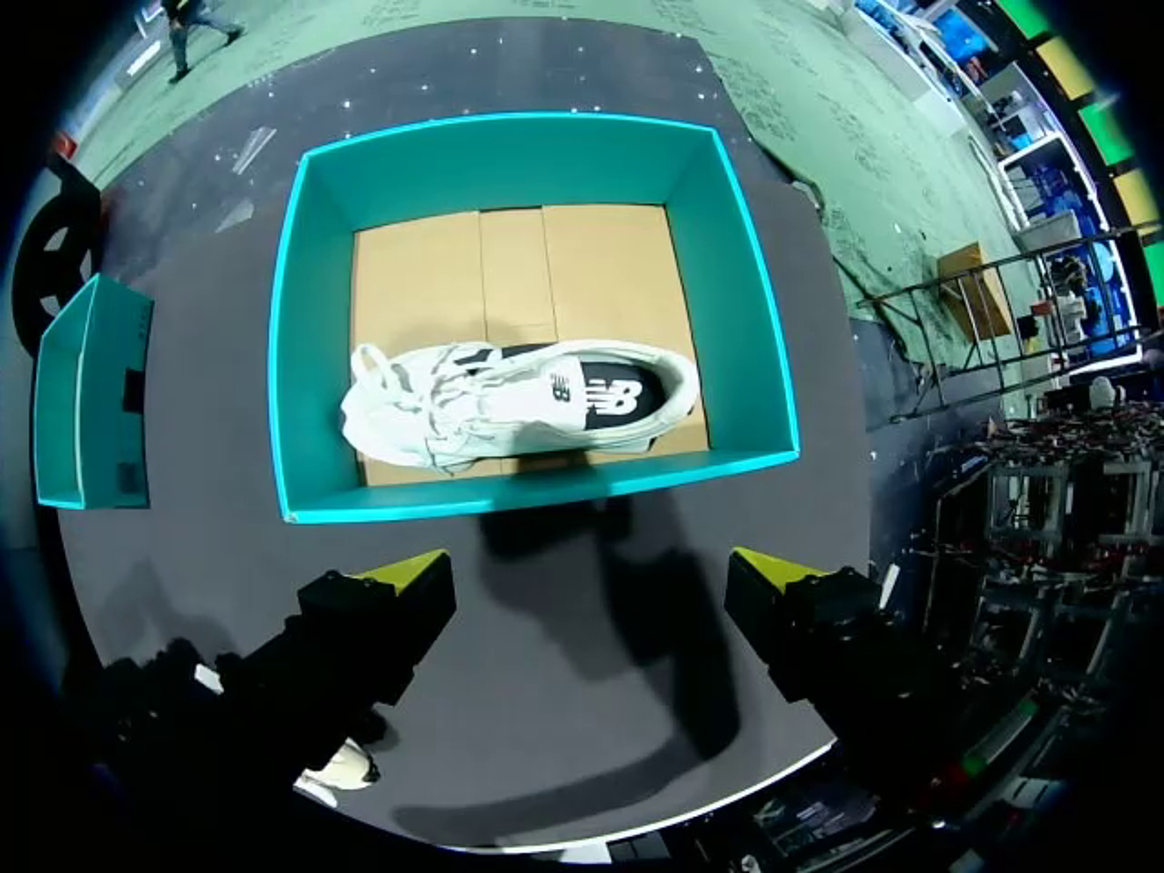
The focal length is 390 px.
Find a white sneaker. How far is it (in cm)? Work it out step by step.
Position in the image: (442, 408)
Edges: (519, 349), (521, 454)
Span in the image = sqrt((521 - 519)**2 + (454 - 349)**2) = 105 px
True span ~ 7.5 cm
Distance = focal length * true span / span in the image = 390 * 7.5 / 105 = 27.9 cm
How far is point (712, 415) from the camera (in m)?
0.38
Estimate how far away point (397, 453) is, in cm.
27.8
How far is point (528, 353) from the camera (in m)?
0.27
